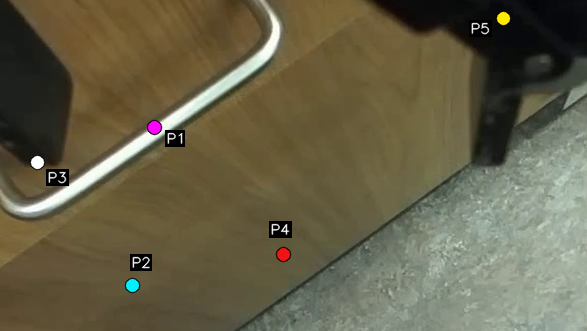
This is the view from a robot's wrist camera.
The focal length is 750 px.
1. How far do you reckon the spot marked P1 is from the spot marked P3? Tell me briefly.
Close to 9.4cm.
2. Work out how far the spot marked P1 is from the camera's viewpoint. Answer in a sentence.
The spot marked P1 sits about 25.3cm away.
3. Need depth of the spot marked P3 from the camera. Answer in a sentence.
The depth is 15.9cm.
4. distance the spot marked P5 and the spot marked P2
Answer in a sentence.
I get 52.2cm.
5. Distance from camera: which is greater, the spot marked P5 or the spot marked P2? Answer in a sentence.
I think the spot marked P2.
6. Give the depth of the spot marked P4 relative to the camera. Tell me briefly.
76.2cm.
